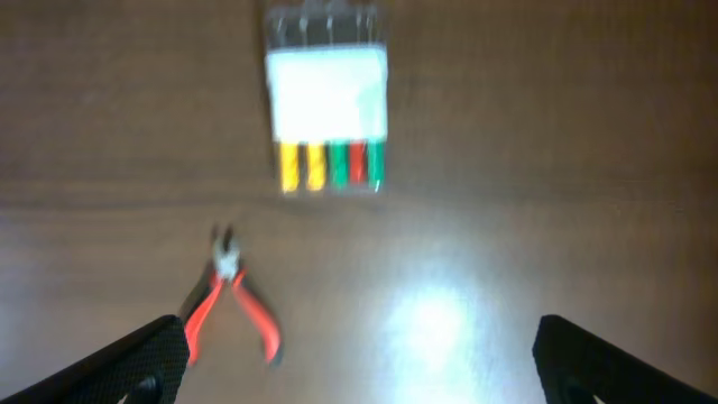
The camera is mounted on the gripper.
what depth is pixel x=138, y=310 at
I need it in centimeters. About 26.7 cm
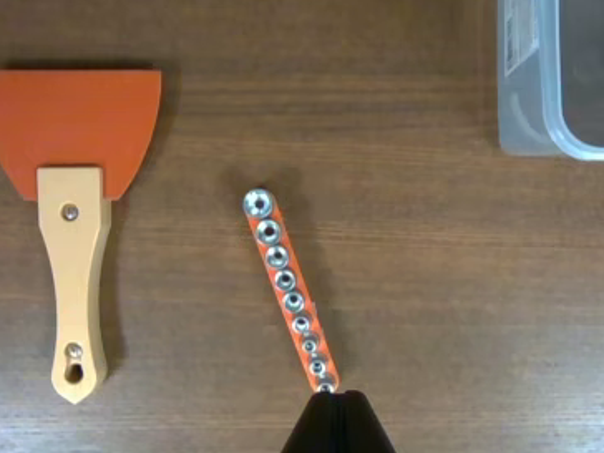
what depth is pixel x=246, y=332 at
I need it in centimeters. About 31.4 cm
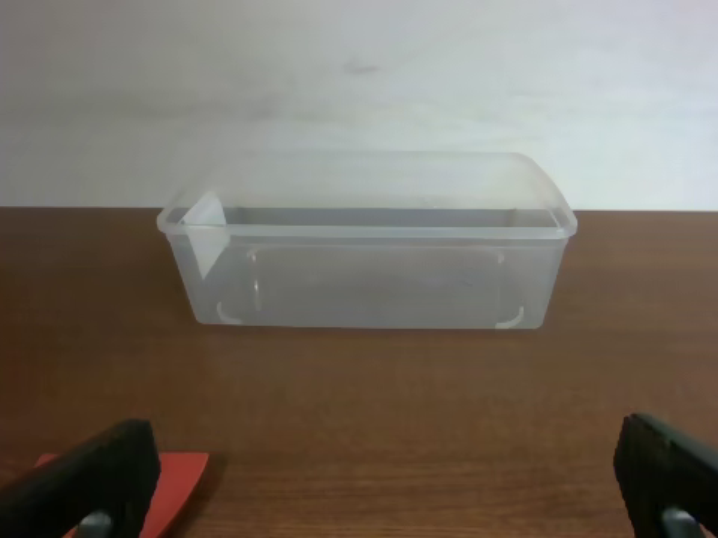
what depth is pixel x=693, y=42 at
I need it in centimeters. About 50.8 cm
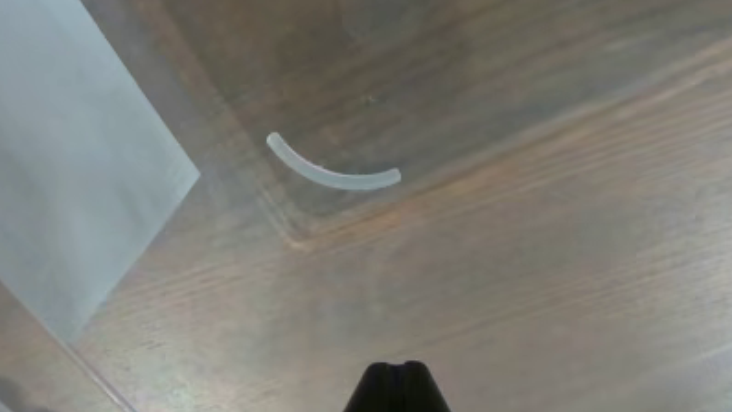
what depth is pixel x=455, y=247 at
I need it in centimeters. About 18.4 cm
